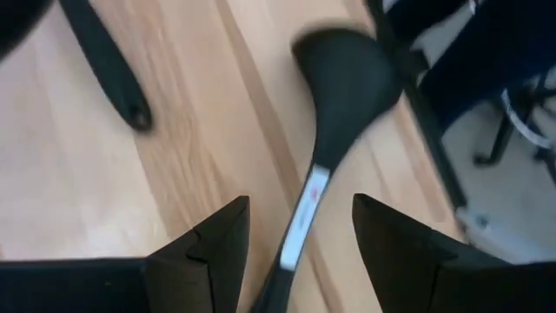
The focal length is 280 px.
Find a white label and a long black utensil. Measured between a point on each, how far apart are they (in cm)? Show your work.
White label: pixel (317, 181), depth ≈ 19.2 cm
Long black utensil: pixel (115, 75), depth ≈ 19.7 cm
Gap across the image ≈ 16.1 cm
Depth gap = 19.7 - 19.2 = 0.5 cm
Distance = √(gap across the image² + depth gap²) = √(16.1² + 0.5²) = 16.1 cm
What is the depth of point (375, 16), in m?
0.279
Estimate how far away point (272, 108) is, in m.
0.232
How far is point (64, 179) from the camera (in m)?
0.184
